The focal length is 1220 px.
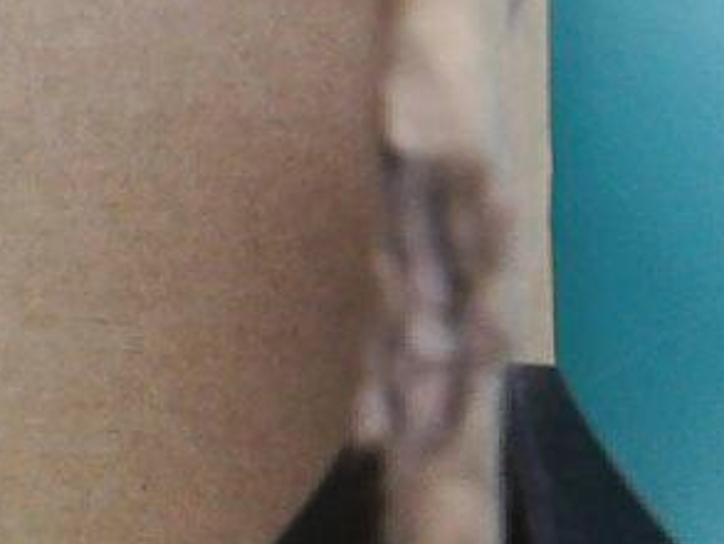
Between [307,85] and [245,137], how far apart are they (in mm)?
13

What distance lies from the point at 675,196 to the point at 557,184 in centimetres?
1.8

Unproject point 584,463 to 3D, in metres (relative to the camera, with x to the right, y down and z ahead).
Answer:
(0.018, 0.015, 0.100)

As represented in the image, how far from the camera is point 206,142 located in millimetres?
192

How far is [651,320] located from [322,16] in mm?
68

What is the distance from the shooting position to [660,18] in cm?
17.7

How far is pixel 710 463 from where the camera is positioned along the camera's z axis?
18.5 cm

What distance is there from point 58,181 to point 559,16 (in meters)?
0.084

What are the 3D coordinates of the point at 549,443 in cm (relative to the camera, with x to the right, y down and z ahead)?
(1.6, 1.4, 10.3)

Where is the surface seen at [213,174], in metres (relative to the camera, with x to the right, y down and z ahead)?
(-0.023, -0.015, 0.193)

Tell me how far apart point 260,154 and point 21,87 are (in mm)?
40

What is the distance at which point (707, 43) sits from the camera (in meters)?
0.176

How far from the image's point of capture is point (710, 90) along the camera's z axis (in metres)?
0.177

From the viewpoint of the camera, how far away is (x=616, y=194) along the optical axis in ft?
0.596

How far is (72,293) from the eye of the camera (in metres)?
0.203

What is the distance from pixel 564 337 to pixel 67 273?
8.0 centimetres

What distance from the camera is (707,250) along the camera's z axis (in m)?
0.180

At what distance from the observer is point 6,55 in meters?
0.196
